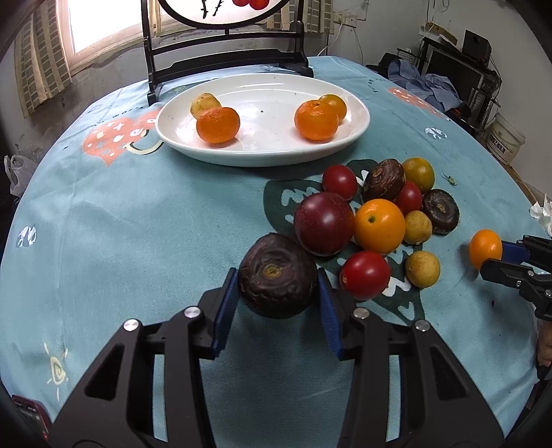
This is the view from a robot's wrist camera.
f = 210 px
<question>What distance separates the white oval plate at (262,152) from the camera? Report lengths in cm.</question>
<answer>Around 14.7 cm.</answer>
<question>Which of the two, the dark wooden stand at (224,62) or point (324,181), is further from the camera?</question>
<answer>The dark wooden stand at (224,62).</answer>
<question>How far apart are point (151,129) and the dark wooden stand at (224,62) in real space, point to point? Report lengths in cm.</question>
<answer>Around 26.8 cm.</answer>
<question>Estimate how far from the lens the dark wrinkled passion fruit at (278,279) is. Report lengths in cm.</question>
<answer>Around 10.4 cm.</answer>
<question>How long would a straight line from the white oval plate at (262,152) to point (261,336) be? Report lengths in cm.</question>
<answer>Around 12.1 cm.</answer>
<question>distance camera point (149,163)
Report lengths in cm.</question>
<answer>Around 18.9 cm.</answer>
